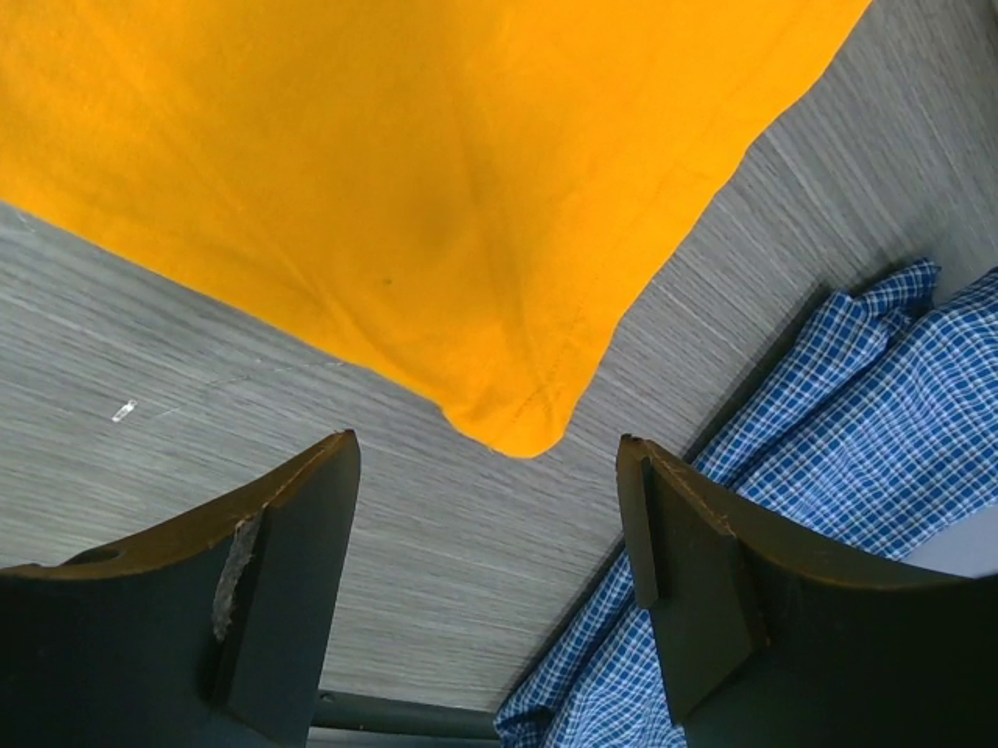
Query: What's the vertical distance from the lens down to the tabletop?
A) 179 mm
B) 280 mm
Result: A
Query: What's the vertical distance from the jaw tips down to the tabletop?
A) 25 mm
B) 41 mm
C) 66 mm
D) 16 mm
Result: C
